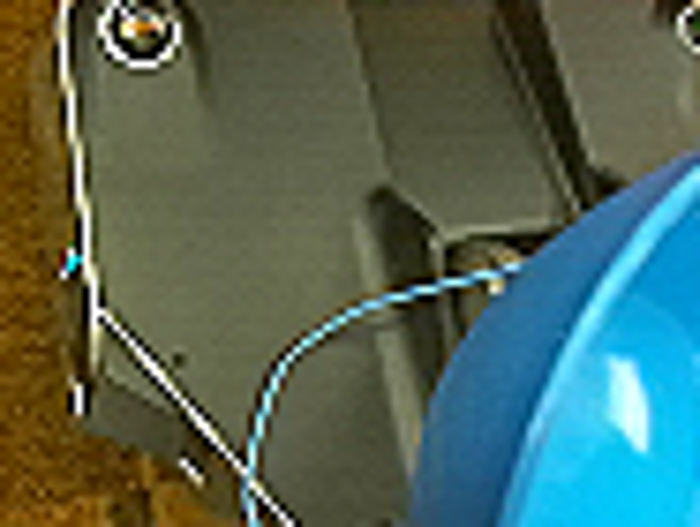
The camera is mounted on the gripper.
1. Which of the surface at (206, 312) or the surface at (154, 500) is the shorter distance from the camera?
surface at (206, 312)
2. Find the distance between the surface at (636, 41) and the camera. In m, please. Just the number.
0.654
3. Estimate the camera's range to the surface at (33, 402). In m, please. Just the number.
0.665
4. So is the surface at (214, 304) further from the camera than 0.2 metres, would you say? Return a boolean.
True
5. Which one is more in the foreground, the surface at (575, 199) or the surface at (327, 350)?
surface at (327, 350)
